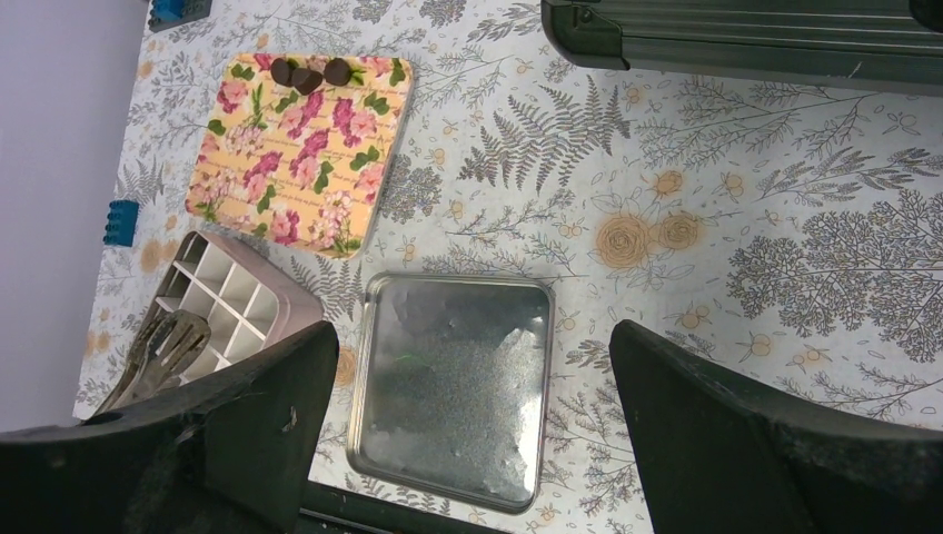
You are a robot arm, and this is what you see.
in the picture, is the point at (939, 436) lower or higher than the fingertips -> lower
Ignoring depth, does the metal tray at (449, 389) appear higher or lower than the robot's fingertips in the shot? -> lower
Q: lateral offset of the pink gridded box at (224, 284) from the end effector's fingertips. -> left: 25.7 centimetres
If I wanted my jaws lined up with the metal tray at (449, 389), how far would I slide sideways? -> left: 2.3 centimetres
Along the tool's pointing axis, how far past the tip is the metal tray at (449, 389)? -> 10.9 centimetres
